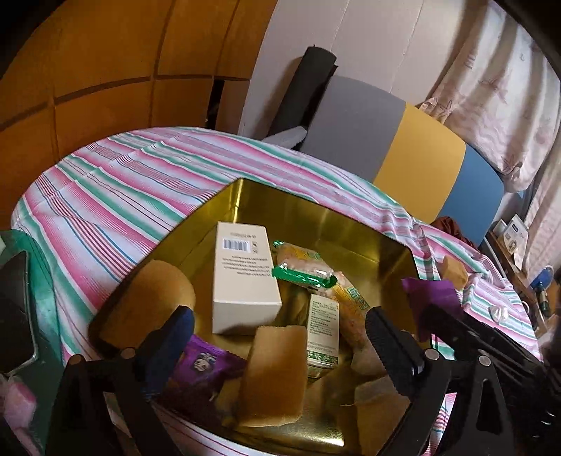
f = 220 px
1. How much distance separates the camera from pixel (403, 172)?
82.5cm
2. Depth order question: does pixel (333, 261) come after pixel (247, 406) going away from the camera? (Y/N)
Y
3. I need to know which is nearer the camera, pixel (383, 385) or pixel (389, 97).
pixel (383, 385)
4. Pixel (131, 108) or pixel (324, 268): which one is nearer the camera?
pixel (324, 268)
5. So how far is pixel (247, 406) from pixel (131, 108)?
81.9cm
